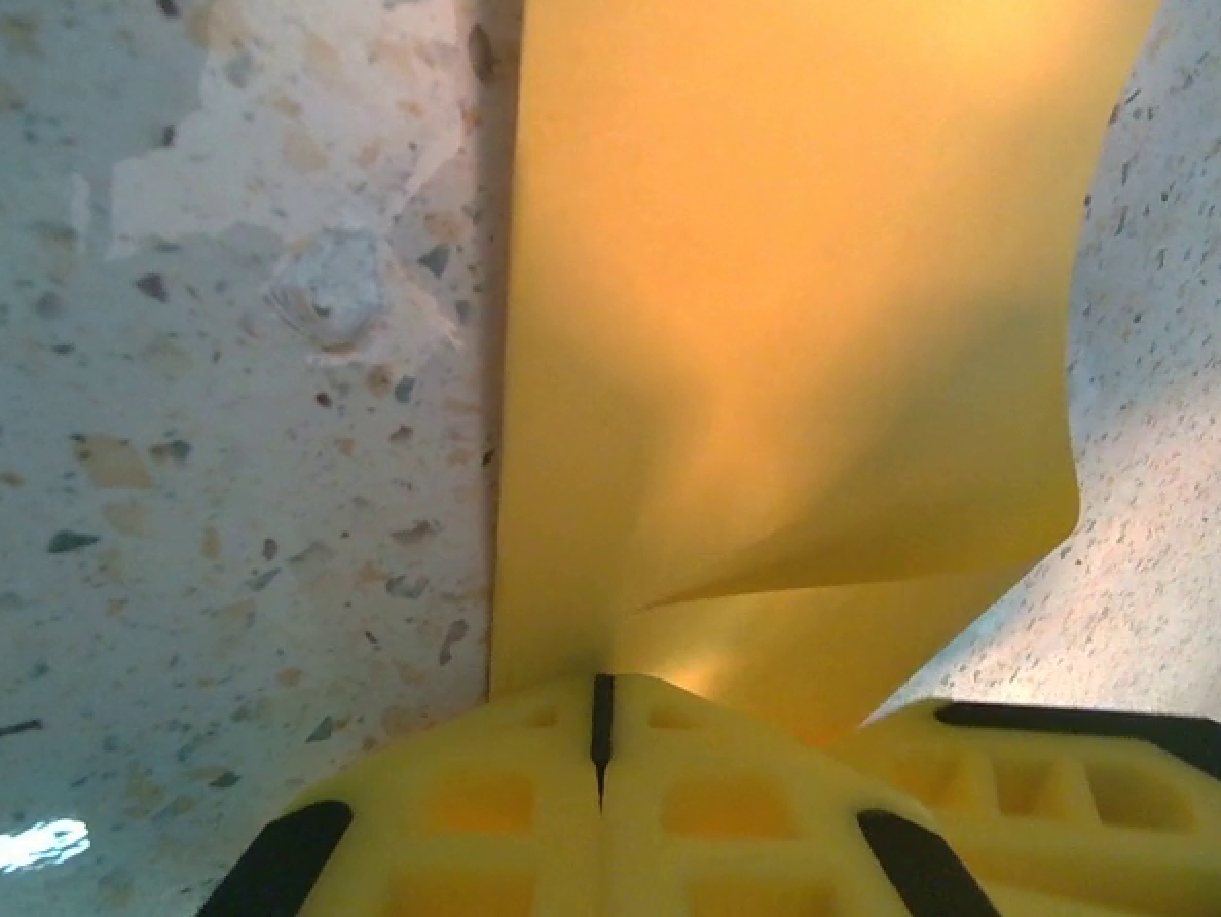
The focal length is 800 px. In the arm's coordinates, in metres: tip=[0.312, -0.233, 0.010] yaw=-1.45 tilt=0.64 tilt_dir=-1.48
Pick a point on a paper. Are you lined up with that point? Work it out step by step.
Paper: at (798, 278)
Where the gripper would land if it went straight down: (592, 705)
Gap right in the picture ≈ 0.028 m
Gap up in the picture ≈ 0.046 m
Picture right, in the arm's axes = (cos(yaw), sin(yaw)) = (cos(-1.45), sin(-1.45)) = (0.121, -0.993)
Picture up, in the arm's axes = (-sin(yaw), cos(yaw)) = (0.993, 0.121)
Move = gap right * picture right + gap up * picture up = 0.028 * (0.121, -0.993) + 0.046 * (0.993, 0.121) = (0.049, -0.022) m
New position = tip + move = (0.312, -0.233) + (0.049, -0.022) = (0.361, -0.255) m
Distance to move = sqrt(0.049^2 + (-0.022)^2) = 0.054 m
Lined up (within 0.02 m)? 0.054 >= 0.02, so no
